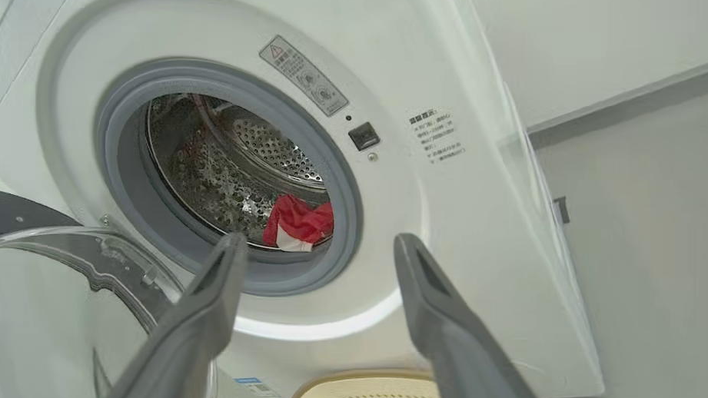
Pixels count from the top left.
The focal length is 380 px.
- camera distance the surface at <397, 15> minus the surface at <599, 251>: -400 mm.
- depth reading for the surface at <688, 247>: 578 mm.
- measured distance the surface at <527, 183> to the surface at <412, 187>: 109 mm.
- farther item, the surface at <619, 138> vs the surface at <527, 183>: The surface at <619, 138>.
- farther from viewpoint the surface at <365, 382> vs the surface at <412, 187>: The surface at <365, 382>.
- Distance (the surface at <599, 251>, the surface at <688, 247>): 108 mm.
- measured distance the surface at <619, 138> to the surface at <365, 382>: 700 mm.
